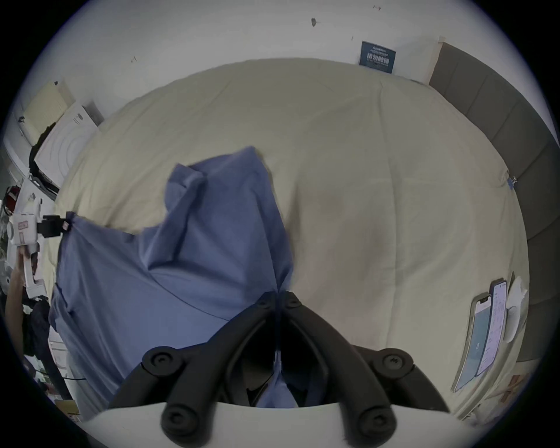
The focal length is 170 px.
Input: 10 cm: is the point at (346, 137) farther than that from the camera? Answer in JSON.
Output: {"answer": true}
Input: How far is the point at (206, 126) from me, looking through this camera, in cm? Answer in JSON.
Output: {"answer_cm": 23.1}
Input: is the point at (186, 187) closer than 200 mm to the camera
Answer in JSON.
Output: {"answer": true}
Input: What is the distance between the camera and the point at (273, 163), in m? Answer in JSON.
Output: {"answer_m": 0.184}
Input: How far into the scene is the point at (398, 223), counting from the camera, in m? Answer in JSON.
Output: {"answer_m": 0.147}
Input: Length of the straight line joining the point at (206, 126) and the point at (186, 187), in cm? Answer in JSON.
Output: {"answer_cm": 14.3}
